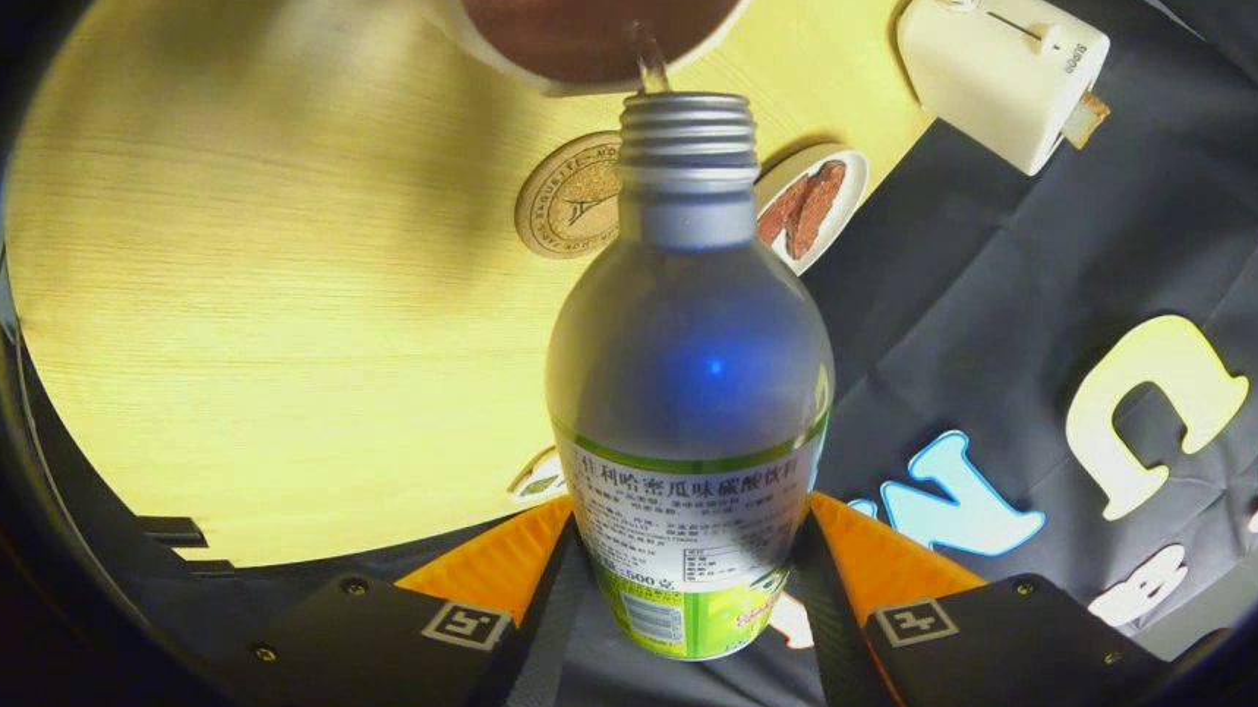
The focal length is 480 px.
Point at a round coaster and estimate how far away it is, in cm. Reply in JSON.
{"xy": [566, 202], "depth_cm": 25.5}
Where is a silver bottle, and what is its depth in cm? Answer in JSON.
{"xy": [689, 344], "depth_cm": 7.8}
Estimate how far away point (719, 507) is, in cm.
8.7
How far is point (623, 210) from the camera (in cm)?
8.8
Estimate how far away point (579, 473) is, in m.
0.09
